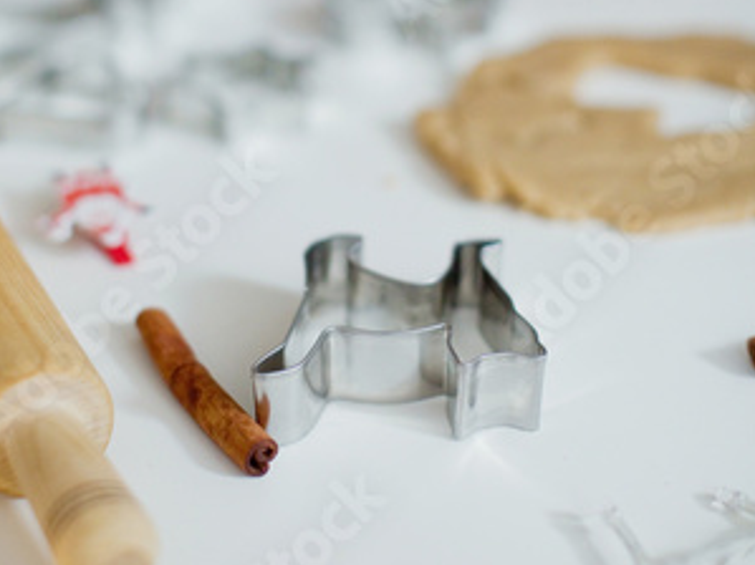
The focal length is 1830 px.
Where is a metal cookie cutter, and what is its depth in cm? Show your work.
Position in the image: (402, 346)
Edges: (256, 361), (544, 349)
Span in the image = sqrt((544 - 256)**2 + (361 - 349)**2) = 288 px
Real span ~ 8.0 cm
Distance = focal length * real span / span in the image = 1830 * 8.0 / 288 = 50.8 cm
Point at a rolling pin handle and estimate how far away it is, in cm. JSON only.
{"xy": [82, 505], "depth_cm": 43.8}
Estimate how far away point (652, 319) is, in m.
0.536
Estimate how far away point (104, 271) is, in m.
0.559
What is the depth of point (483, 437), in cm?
49.9
